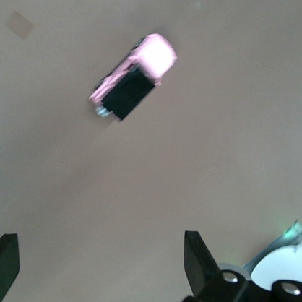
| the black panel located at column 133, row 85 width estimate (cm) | 3.8 |
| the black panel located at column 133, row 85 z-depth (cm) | 35.9 |
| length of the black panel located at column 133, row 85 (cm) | 6.4 |
